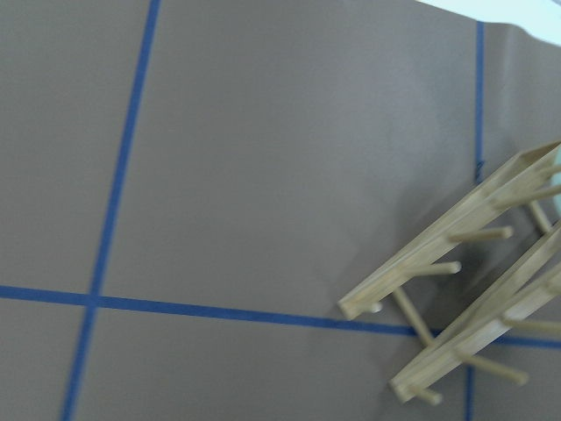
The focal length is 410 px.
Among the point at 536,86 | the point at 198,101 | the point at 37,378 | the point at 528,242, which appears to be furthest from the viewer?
the point at 536,86

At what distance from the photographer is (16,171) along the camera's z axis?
368mm

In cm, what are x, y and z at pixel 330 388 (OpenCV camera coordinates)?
(4.9, 17.7, 40.9)

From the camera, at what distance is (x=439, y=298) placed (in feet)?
1.496

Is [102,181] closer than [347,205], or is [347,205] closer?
[102,181]

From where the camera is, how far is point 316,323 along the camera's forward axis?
1.366ft

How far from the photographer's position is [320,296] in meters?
0.422

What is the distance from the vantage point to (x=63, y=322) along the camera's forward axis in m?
0.358

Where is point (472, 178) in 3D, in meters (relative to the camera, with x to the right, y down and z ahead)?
(0.233, -0.042, 0.494)

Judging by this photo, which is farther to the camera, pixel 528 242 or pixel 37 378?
pixel 528 242

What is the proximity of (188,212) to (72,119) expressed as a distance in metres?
0.140

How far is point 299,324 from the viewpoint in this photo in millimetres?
412

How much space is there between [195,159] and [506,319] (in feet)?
1.162

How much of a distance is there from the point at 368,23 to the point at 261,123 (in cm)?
19.2

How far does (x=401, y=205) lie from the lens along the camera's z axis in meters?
0.463

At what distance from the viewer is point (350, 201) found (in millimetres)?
448

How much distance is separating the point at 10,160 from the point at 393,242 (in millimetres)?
388

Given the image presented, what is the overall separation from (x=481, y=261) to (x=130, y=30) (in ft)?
1.520

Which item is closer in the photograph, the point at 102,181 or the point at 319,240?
the point at 102,181

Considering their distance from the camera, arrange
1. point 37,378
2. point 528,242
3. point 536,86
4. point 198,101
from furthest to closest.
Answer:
1. point 536,86
2. point 528,242
3. point 198,101
4. point 37,378

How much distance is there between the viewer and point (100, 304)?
1.207 feet

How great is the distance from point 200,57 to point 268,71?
0.243ft

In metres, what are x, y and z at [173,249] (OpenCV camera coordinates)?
(-0.104, 0.035, 0.392)
